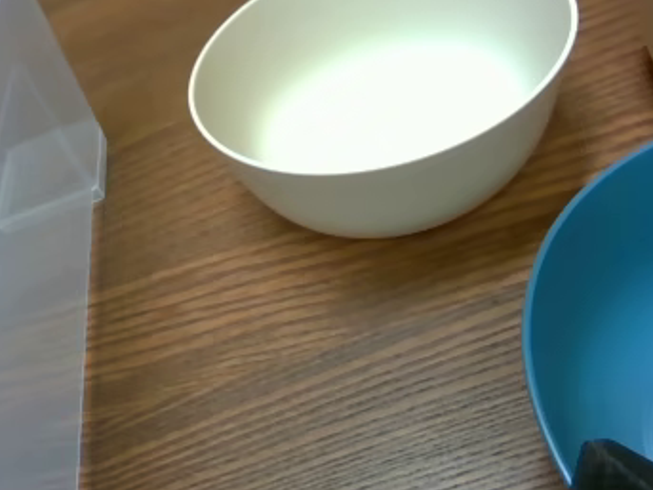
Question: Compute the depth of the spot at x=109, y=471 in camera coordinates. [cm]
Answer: 24.3 centimeters.

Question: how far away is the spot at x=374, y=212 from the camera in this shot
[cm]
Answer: 25.1 centimeters.

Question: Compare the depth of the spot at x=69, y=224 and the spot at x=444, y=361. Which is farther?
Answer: The spot at x=69, y=224.

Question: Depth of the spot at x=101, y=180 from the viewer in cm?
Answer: 36.3 centimeters.

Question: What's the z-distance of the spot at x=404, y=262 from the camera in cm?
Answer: 27.7 centimeters.

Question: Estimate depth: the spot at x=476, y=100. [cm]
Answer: 31.8 centimeters.

